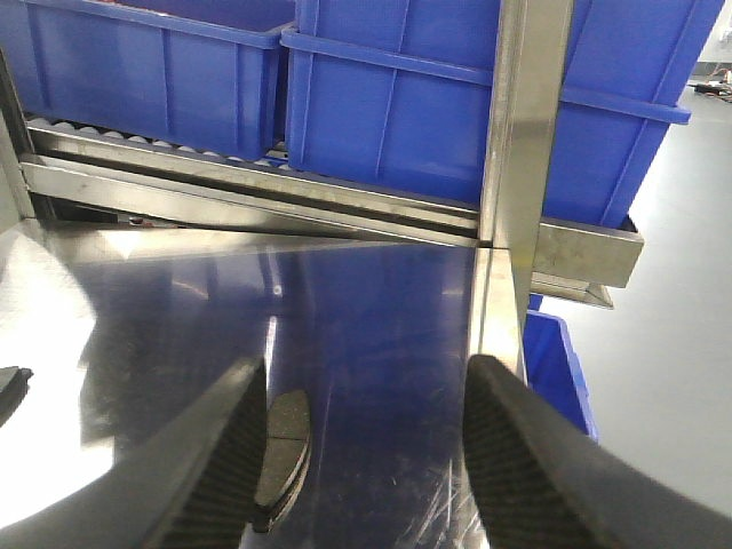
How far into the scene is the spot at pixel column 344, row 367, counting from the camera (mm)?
470 millimetres
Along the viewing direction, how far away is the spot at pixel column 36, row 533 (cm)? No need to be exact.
6 centimetres
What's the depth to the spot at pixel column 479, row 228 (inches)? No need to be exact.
26 inches
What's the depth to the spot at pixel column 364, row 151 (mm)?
736 millimetres
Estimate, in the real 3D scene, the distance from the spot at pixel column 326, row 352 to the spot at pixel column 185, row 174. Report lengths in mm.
371 millimetres
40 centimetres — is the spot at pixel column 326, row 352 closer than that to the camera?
no
